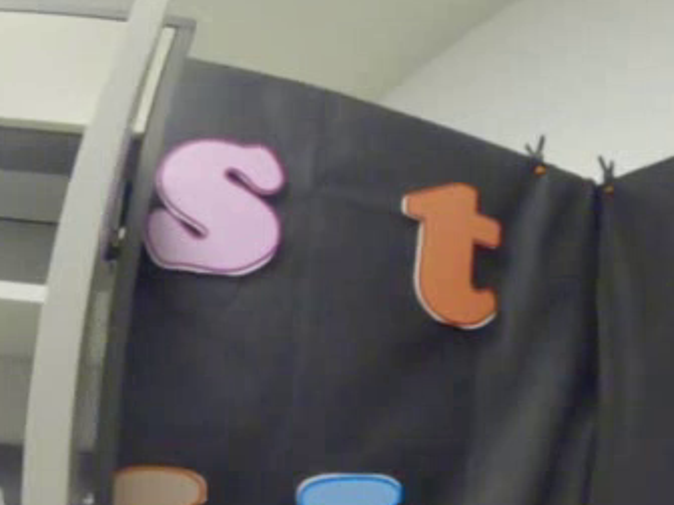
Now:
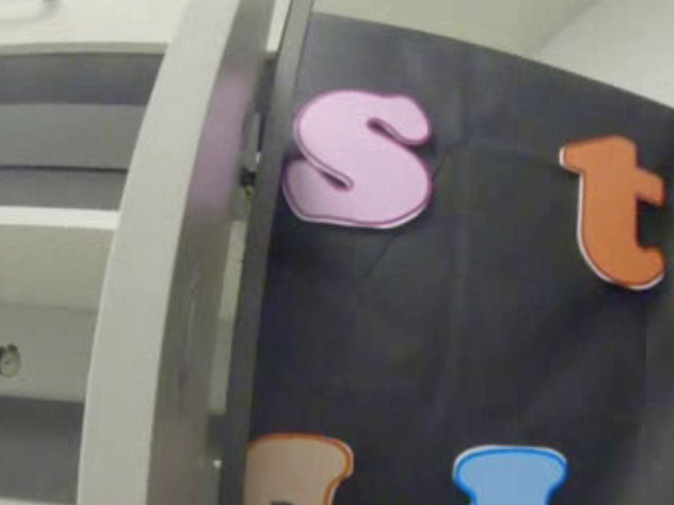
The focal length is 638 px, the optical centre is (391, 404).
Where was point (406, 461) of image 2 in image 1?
[253, 489]
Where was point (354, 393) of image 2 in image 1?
[205, 427]
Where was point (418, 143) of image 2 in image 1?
[271, 192]
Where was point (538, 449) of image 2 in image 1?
[375, 476]
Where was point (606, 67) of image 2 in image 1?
[454, 112]
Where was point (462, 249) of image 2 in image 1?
[307, 293]
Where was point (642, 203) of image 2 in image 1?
[479, 247]
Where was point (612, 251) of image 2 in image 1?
[447, 293]
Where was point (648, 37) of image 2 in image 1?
[497, 83]
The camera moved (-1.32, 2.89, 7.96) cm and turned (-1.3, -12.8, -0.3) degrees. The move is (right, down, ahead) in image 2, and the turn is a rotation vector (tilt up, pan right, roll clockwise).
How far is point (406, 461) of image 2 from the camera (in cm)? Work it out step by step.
Match in image 1: (253, 489)
Lens distortion: too large to triangulate
Depth ≈ 76.0 cm
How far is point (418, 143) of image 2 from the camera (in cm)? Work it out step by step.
Match in image 1: (271, 192)
Lens distortion: too large to triangulate
Depth ≈ 80.0 cm
